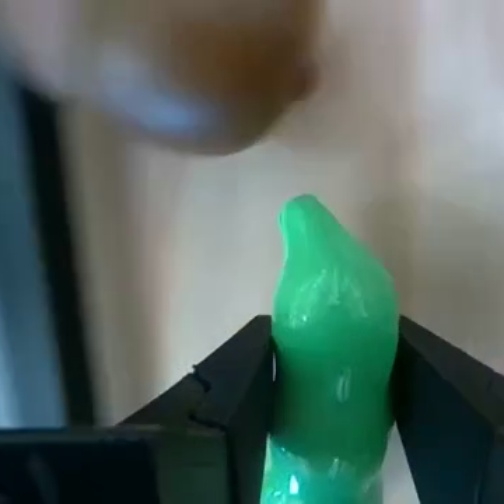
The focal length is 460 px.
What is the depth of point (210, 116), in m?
0.08
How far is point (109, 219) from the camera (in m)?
0.13
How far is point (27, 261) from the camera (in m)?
0.13
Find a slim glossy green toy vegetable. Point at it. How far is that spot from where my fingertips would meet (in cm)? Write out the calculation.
Where the fingertips would meet: pixel (328, 335), depth ≈ 11.0 cm
Slim glossy green toy vegetable: pixel (329, 331), depth ≈ 8.1 cm
Ahead = object depth − fingertip depth = 8.1 − 11.0 = -2.9 cm
Right of the fingertips ≈ -0.2 cm
Down from the fingertips ≈ -0.6 cm
Total distance = √(ahead² + right² + down²) = √((-2.9)² + (-0.2)² + (-0.6)²) = 3.0 cm
